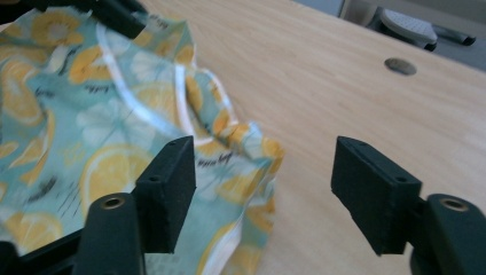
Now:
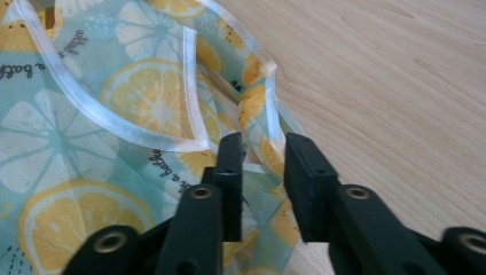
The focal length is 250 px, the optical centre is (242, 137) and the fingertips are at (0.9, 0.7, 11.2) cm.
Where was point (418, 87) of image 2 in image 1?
[342, 121]
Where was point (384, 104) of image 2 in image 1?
[319, 133]
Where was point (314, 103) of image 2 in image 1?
[269, 133]
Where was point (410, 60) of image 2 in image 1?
[336, 103]
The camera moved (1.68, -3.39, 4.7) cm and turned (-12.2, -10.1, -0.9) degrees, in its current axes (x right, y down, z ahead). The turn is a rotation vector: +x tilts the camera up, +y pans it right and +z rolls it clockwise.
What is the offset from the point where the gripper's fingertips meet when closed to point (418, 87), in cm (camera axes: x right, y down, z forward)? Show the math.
Same point in image 1: (342, 121)
Lens distortion: small
Corrected for the turn = (342, 121) rotated by (12.2, 10.1, 0.9) degrees = (404, 64)
Disparity in y = 64 - 87 = -23 px
Pixels from centre = 64 - 137 = -73 px
Depth = (focal length * move down - pixels from centre * move ahead) / disparity = (250 * (-3.39) - (-73) * 4.7) / (-23) = (-847.5 - (-343.1)) / (-23) = -504.4 / (-23) = 21.9 cm
Right of the camera: about 15.6 cm
Down from the camera: about -4.4 cm
Offset = (right, down, depth) - fingertips = (15.6, -4.4, 21.9) - (0.9, 0.7, 11.2) = (14.7, -5.1, 10.7) cm
Between the fingers? no
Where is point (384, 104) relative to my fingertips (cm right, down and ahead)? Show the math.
Same point in image 1: (319, 133)
Lens distortion: small
Corrected for the turn = (319, 133) rotated by (12.2, 10.1, 0.9) degrees = (374, 78)
Disparity in y = 78 - 104 = -26 px
Pixels from centre = 78 - 137 = -59 px
Depth = (focal length * move down - pixels from centre * move ahead) / disparity = (250 * (-3.39) - (-59) * 4.7) / (-26) = (-847.5 - (-277.3)) / (-26) = -570.2 / (-26) = 21.9 cm
Right of the camera = (x - centre x) * depth / focal length = (384 - 242) * 21.9 / 250 = 12.4 cm
Down from the camera = (y - centre y) * depth / focal length = (104 - 137) * 21.9 / 250 = -2.9 cm
Offset = (right, down, depth) - fingertips = (12.4, -2.9, 21.9) - (0.9, 0.7, 11.2) = (11.5, -3.6, 10.7) cm
Between the fingers? no
